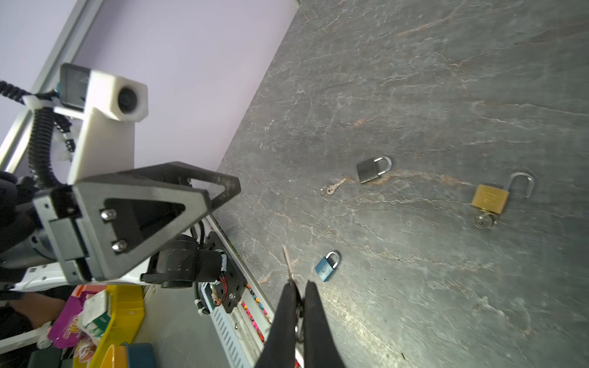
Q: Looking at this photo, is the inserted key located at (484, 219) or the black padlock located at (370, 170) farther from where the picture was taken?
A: The black padlock, it's more distant.
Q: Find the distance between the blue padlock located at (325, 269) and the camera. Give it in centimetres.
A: Around 31.3 cm.
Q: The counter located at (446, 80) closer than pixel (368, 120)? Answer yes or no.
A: Yes.
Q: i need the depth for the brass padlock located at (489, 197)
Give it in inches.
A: Its depth is about 8.7 in.
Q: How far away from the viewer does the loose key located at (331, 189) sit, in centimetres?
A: Its depth is about 36.2 cm.
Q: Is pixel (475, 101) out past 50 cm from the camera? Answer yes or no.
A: No.
